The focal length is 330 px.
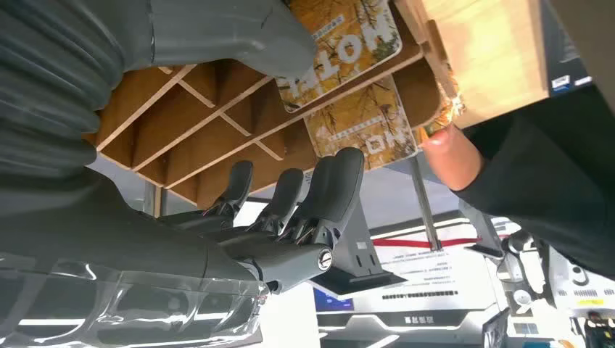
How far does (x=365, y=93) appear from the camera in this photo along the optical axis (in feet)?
0.622

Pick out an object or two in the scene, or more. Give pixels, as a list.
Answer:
- rack [182, 122]
